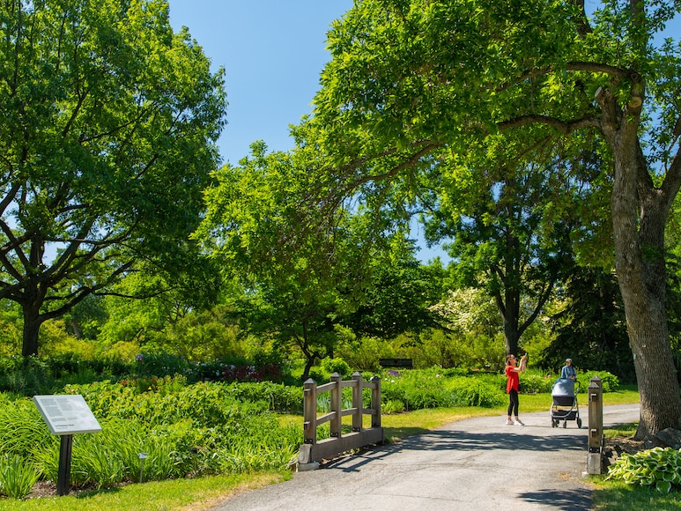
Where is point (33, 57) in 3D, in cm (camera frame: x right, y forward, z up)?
(-908, 1942, 585)

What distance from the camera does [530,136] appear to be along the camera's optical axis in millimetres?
14409

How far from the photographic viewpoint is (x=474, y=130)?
10311 millimetres

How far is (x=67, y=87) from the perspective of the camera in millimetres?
19676

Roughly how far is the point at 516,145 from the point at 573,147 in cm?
134

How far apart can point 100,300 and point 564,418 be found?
42315 millimetres

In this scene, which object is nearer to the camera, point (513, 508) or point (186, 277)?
point (513, 508)

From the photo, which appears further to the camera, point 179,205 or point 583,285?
point 583,285

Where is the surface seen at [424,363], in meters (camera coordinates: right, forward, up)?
(4.59, 35.32, -5.90)

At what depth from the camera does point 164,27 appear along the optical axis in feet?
77.2

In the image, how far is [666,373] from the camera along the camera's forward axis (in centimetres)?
1039

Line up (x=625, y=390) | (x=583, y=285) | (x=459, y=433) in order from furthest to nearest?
(x=583, y=285)
(x=625, y=390)
(x=459, y=433)

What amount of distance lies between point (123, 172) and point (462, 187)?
10588 mm

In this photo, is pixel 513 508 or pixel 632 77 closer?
pixel 513 508

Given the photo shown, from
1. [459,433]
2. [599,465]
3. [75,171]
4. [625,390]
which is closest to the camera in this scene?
[599,465]

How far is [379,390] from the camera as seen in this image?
11.9m

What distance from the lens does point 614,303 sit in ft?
105

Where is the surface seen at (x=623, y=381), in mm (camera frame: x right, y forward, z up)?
(13603, 30785, -6081)

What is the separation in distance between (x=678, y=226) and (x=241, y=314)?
1405cm

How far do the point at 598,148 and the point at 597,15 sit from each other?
16.4 ft

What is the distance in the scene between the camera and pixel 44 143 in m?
18.2

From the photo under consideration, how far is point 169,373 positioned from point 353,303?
1005cm

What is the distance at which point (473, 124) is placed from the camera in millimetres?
10412
